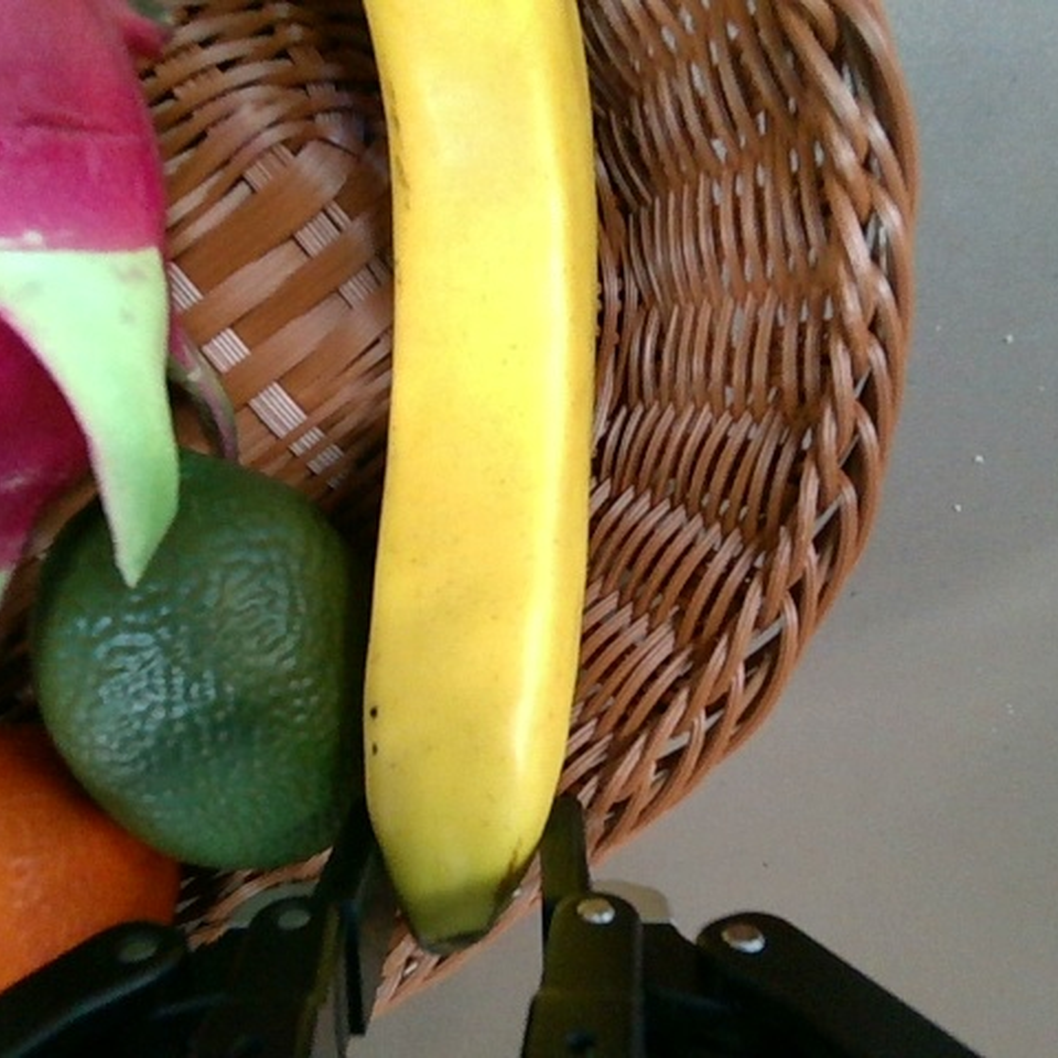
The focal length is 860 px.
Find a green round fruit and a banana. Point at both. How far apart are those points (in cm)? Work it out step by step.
Green round fruit: at (199, 688), depth ≈ 13.9 cm
Banana: at (483, 82), depth ≈ 13.1 cm
Offset in the image plane ≈ 10.6 cm
Depth offset = 13.9 - 13.1 = 0.8 cm
Distance = sqrt(offset in the image plane^2 + depth offset^2) = sqrt(10.6^2 + 0.8^2) = 10.6 cm
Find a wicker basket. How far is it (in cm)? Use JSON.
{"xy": [752, 122], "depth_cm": 14.8}
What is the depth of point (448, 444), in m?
0.135
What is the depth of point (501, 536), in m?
0.135
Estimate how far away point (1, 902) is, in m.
0.136
